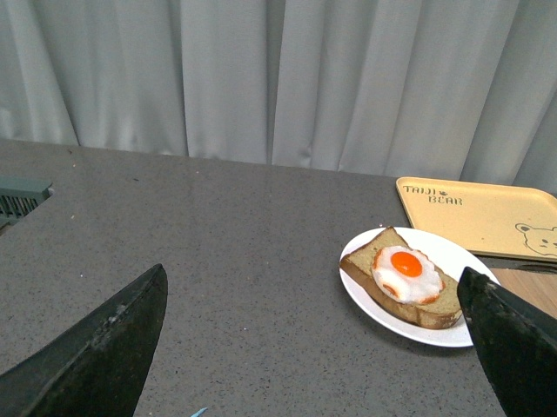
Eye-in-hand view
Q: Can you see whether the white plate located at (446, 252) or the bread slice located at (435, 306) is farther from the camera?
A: I'd go with the white plate.
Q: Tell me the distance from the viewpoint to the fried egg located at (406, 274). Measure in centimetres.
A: Roughly 42.0 cm from the viewpoint.
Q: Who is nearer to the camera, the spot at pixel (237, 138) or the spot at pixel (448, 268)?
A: It looks like the spot at pixel (448, 268) is nearer.
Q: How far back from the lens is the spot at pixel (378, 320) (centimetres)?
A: I'd say 39.0 cm.
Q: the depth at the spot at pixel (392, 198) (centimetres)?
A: I'd estimate 66.6 cm.
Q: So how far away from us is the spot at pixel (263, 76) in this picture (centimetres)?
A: About 65.0 cm from the camera.
